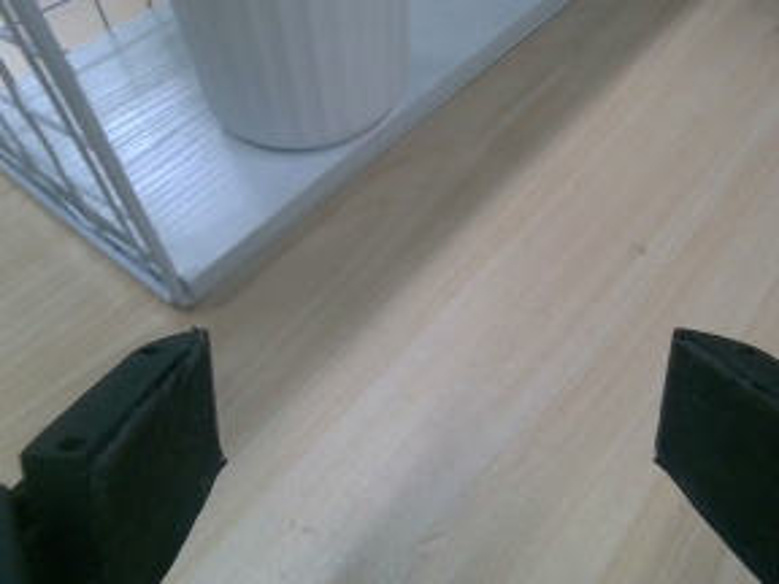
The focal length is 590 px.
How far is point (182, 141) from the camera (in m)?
0.230
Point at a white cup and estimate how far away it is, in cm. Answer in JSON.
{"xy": [301, 60], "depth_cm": 19.3}
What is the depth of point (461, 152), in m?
0.240
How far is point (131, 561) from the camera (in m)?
0.070
